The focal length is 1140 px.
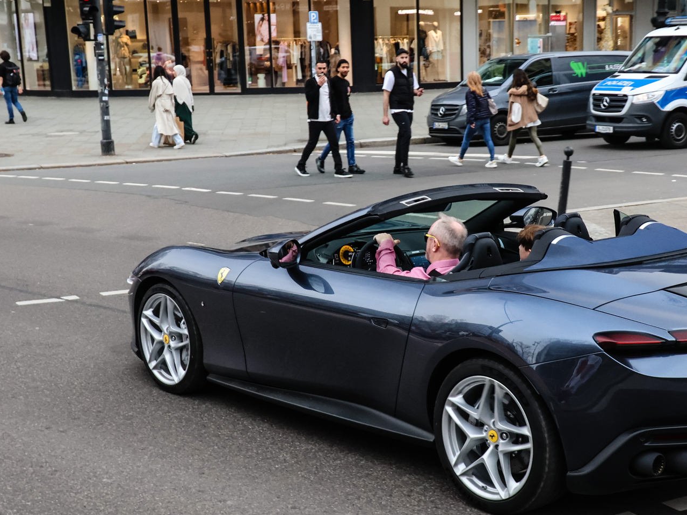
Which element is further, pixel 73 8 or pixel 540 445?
pixel 73 8

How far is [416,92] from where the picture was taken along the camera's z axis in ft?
66.4

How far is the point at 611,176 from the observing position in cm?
1761

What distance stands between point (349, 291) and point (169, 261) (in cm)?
158

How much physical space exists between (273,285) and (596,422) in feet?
6.95

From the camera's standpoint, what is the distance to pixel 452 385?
16.2ft

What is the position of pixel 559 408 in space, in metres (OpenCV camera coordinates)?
(0.86, 0.60, 4.48)

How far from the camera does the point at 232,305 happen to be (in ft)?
20.3

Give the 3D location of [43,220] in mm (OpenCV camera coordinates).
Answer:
(-3707, -451, 14406)

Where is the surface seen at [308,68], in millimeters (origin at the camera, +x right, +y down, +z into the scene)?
(-1172, -6465, 39457)

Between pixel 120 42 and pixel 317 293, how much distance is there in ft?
117

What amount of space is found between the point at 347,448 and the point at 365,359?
0.66 m

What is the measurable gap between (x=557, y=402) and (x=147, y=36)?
36.9 metres

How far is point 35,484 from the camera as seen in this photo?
5383mm

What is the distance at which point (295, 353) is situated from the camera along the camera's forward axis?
579 cm

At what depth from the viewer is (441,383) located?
16.4ft

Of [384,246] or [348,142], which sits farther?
[348,142]

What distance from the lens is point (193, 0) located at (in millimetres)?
39524

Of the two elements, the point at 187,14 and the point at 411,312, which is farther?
the point at 187,14

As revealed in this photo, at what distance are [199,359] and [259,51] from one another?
3393 cm

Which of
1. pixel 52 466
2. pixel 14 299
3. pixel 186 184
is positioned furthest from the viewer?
pixel 186 184

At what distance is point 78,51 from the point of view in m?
39.7

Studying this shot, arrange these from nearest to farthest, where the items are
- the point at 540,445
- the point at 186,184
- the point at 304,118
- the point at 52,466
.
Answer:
the point at 540,445 < the point at 52,466 < the point at 186,184 < the point at 304,118
